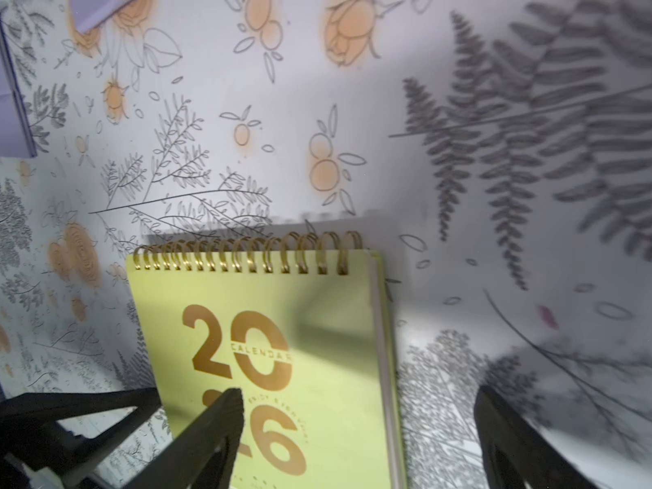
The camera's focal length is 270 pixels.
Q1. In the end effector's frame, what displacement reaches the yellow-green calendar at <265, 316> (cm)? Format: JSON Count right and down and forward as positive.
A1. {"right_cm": -3.9, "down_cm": -1.1, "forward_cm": 2.9}

